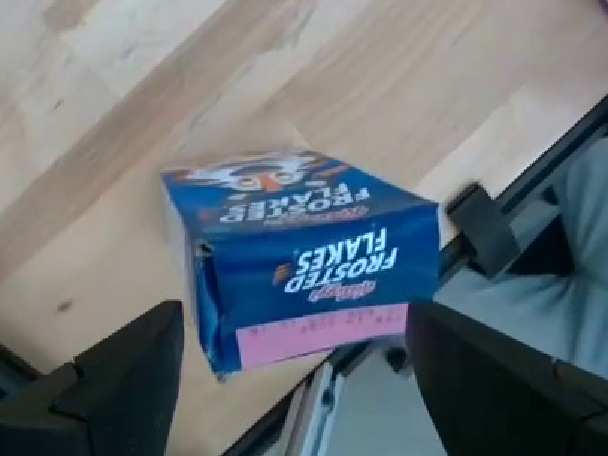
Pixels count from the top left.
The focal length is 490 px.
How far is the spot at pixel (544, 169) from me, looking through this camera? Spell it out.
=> Thirty centimetres.
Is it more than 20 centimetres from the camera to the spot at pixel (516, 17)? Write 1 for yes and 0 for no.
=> 1
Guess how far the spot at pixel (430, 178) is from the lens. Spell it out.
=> Twenty-eight centimetres.
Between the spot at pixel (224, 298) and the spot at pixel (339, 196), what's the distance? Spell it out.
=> Five centimetres.
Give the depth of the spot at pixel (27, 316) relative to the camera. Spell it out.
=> Twenty-two centimetres.
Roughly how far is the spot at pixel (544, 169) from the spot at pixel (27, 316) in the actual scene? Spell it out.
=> Thirty centimetres.
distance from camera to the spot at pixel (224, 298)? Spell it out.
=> Twelve centimetres.
